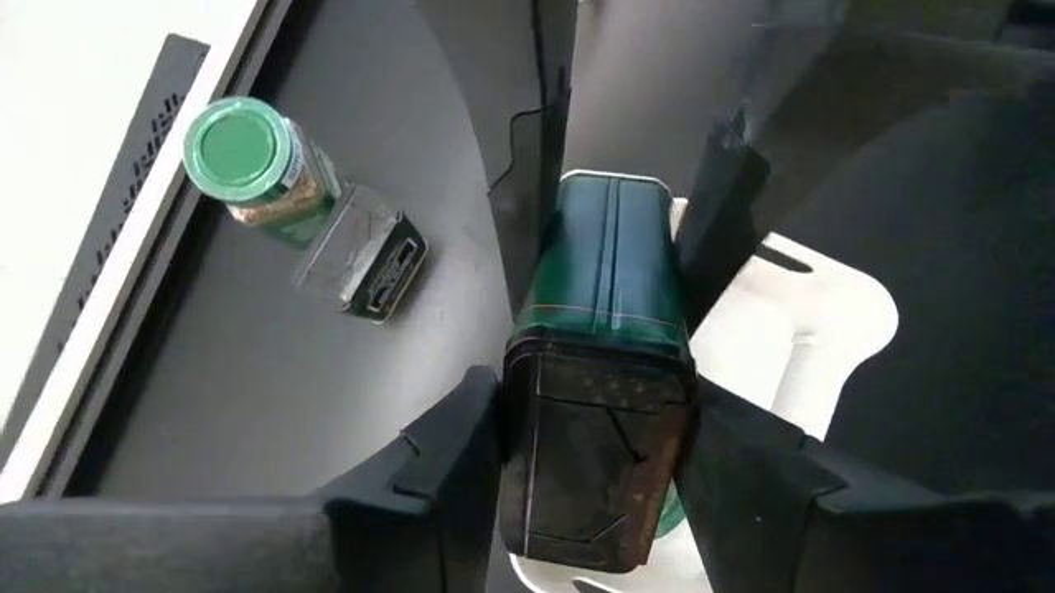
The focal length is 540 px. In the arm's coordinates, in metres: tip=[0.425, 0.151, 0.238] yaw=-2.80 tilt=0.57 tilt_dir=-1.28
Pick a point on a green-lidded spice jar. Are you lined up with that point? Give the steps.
Green-lidded spice jar: at (261, 170)
Where the gripper would land: (581, 394)
Offset right in the image: about -0.121 m
Offset up in the image: about 0.097 m
Image right, in the arm's axes = (cos(yaw), sin(yaw)) = (cos(-2.80), sin(-2.80)) = (-0.942, -0.335)
Image up, in the arm's axes = (-sin(yaw), cos(yaw)) = (0.335, -0.942)
Move = offset right * image right + offset up * image up = -0.121 * (-0.942, -0.335) + 0.097 * (0.335, -0.942) = (0.146, -0.051) m
Target = tip + move = (0.425, 0.151) + (0.146, -0.051) = (0.571, 0.100) m
Length of the move = sqrt(0.146^2 + (-0.051)^2) = 0.155 m
Lined up (within 0.02 m)? 0.155 >= 0.02, so no
